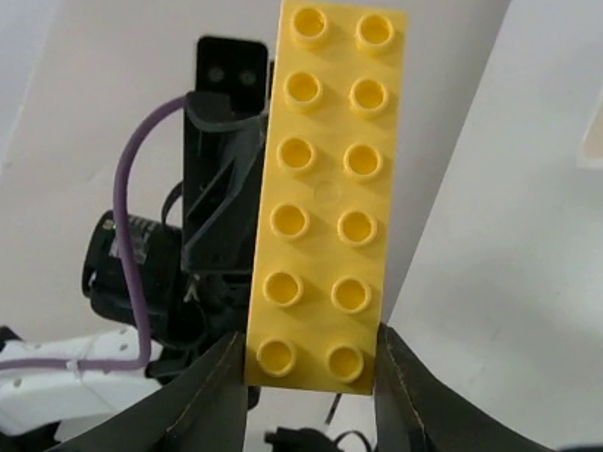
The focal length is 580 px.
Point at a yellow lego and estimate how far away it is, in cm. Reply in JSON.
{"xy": [316, 311], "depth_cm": 12.9}
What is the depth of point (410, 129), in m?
0.843
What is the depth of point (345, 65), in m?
0.132
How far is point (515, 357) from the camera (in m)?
0.485
